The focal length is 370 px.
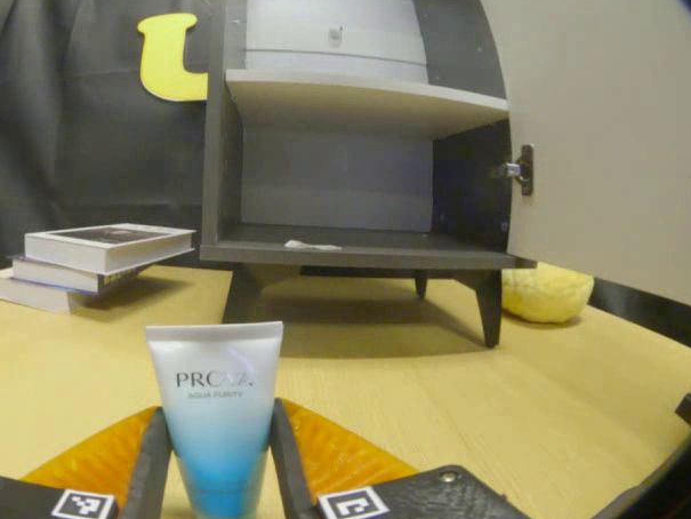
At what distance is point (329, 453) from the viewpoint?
104 mm

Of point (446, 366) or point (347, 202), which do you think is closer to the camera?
point (446, 366)

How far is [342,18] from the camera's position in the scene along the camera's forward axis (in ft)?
1.98

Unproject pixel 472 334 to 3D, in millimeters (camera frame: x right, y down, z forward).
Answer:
(206, 131, 544)

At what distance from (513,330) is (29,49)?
1.26 meters

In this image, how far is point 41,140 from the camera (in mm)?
582

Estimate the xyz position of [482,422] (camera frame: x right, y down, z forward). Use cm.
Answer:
(14.7, 17.4, 30.7)

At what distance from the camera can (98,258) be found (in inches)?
15.22

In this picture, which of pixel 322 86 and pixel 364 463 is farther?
pixel 322 86

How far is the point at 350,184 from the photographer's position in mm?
649

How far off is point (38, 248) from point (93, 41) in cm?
63.4

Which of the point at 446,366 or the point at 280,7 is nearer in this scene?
the point at 446,366

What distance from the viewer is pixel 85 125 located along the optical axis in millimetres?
616

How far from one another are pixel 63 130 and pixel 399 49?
78.8 centimetres

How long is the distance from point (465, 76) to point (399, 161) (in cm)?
22.3

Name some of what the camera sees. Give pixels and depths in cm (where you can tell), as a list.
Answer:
- grey cabinet (356, 87): 36.4 cm
- yellow ball (546, 294)
- small white scrap (307, 246)
- white-to-blue cosmetic tube (216, 417): 11.2 cm

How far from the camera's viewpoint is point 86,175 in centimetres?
64.3

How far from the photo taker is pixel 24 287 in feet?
1.29
